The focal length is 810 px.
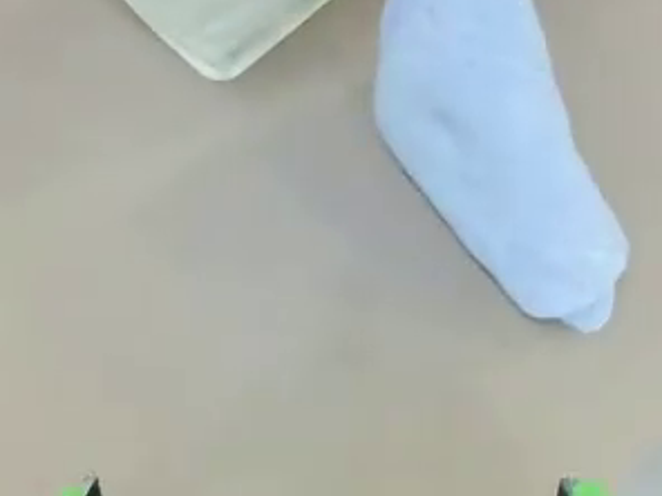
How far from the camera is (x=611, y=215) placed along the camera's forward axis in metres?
0.43

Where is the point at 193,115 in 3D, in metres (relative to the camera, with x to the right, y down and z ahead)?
(-0.087, -0.084, 0.505)

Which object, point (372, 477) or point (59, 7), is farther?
point (59, 7)

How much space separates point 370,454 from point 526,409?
0.310 feet

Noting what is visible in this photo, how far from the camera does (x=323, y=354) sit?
47.1cm

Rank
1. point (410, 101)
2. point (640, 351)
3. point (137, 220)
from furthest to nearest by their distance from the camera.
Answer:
point (137, 220), point (640, 351), point (410, 101)

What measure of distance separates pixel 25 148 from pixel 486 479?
361 mm

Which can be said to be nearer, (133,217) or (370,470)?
(370,470)

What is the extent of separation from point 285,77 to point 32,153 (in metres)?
0.17

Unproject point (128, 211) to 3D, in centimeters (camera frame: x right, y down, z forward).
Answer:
(-12.7, -2.4, 49.9)

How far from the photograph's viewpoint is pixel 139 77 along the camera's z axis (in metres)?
0.51

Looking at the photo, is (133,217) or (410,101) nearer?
(410,101)

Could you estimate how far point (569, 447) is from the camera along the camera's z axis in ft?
1.47

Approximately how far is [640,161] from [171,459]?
1.108 feet

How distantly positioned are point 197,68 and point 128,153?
7.0 centimetres

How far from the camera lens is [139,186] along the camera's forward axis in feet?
1.64

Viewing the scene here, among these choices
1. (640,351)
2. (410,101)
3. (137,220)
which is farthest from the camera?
(137,220)

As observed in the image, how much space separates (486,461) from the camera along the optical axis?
45.2 cm

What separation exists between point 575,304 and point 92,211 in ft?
0.98

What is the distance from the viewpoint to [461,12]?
13.55 inches

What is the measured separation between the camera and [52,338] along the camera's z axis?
0.49m

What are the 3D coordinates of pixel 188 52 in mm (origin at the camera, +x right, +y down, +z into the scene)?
(-86, -120, 483)

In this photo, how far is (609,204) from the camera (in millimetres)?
470
